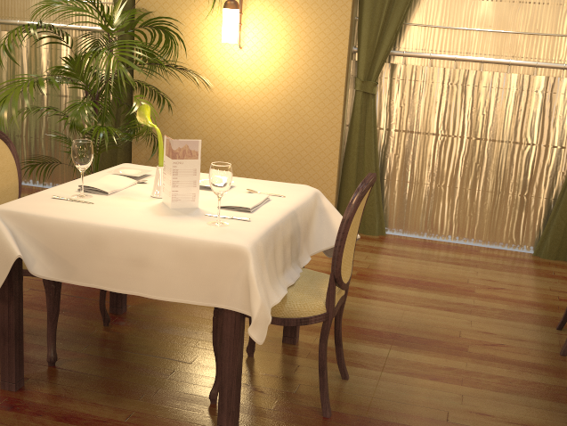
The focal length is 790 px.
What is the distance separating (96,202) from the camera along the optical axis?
3.13 metres

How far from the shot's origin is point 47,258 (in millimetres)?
2921

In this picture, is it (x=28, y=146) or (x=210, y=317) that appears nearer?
(x=210, y=317)

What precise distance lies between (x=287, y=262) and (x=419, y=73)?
9.64 feet

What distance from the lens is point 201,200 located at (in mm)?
3298

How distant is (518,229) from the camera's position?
5.72 m

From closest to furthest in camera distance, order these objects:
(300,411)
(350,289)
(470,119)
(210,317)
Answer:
(300,411)
(210,317)
(350,289)
(470,119)

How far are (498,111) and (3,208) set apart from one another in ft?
12.3

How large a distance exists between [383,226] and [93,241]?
3349 millimetres

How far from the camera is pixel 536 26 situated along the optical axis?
545 centimetres

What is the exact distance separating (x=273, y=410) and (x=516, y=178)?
3.20 meters

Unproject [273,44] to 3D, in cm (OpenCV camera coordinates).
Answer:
(-7, -122, 573)

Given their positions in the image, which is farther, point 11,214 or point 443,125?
point 443,125

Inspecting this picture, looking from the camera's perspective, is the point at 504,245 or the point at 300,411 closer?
the point at 300,411

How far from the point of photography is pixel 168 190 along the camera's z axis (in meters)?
3.13

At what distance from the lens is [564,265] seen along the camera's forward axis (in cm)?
545

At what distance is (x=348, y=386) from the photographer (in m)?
3.40

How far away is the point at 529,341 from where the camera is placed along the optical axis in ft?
13.2

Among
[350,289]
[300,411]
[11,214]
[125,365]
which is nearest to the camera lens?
[11,214]

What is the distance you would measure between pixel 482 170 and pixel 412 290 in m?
1.44

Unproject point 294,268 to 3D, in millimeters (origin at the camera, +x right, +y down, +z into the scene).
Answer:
(44, 230, 3263)

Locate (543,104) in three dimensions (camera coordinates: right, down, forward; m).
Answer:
(1.82, -0.76, 5.51)

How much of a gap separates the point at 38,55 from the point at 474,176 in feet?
11.8
